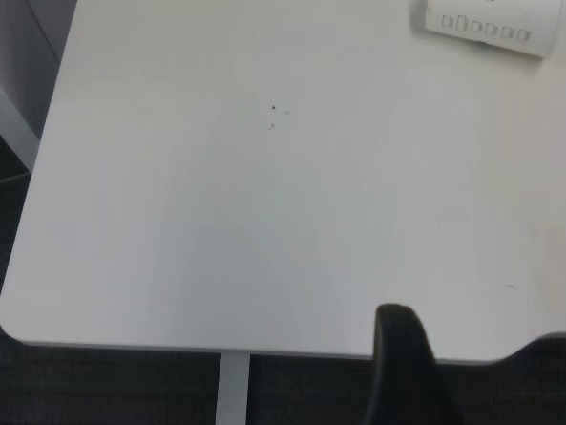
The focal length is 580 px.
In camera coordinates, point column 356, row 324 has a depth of 47cm.
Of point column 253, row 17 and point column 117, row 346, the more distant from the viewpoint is point column 253, row 17.
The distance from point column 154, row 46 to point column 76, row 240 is 22cm.
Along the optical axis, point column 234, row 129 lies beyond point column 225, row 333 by 9cm.
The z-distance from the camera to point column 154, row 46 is 60cm.
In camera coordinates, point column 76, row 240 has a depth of 51cm.
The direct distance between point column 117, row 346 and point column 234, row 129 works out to 22cm.
